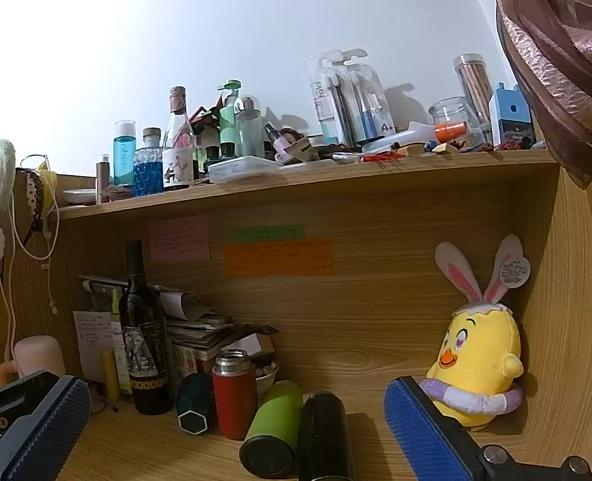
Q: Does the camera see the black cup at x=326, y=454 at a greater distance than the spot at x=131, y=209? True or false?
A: false
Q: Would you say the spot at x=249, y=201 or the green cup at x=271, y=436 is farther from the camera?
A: The spot at x=249, y=201.
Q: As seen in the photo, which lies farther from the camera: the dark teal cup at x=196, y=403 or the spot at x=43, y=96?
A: That's the spot at x=43, y=96.
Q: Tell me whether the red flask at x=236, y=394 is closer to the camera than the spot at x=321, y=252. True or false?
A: true
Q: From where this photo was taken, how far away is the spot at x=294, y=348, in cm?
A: It's about 63.1 cm away.
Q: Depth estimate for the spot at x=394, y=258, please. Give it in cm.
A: Approximately 57.4 cm.
